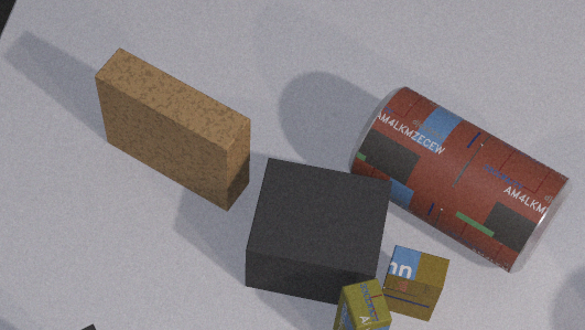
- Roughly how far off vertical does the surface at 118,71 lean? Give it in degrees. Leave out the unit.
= 90
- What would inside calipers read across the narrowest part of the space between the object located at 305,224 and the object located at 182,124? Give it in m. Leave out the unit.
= 0.015
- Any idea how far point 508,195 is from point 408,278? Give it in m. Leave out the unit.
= 0.076
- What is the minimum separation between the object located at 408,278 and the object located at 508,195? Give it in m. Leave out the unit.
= 0.026
